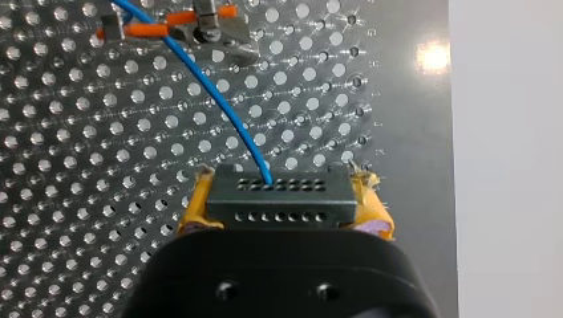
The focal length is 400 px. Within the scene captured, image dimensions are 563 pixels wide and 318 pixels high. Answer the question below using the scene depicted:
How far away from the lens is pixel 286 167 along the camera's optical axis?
0.316 m

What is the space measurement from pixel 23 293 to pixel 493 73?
41.3cm

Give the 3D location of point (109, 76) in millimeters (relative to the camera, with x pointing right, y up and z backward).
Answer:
(-124, 67, -286)

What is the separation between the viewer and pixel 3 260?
1.066 ft

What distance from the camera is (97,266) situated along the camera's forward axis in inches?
12.98

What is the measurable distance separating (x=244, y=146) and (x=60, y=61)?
0.466 ft

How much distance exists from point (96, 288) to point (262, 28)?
24.9 cm

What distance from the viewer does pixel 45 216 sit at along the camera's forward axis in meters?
0.315

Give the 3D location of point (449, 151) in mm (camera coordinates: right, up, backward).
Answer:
(127, 14, -305)

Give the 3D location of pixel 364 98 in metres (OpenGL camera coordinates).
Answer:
(0.061, 0.053, -0.298)

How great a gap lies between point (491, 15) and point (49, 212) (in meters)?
0.364

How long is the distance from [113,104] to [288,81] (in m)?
0.129

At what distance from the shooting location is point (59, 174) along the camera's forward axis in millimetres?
304

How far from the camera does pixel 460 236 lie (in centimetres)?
32.7

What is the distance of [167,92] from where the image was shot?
29.4cm

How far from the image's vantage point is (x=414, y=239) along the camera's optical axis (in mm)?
323

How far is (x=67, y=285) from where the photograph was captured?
332 mm

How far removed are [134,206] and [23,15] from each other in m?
0.156
